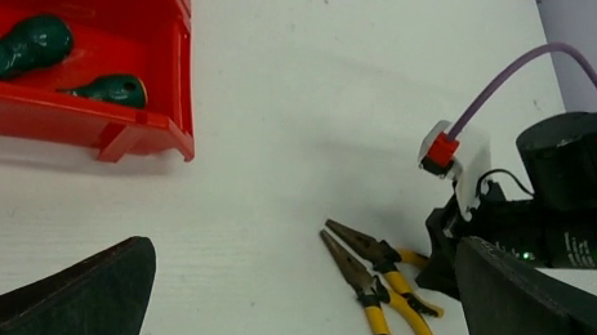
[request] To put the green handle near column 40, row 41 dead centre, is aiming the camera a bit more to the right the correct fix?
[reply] no
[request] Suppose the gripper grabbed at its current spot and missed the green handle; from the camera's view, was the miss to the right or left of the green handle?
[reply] right
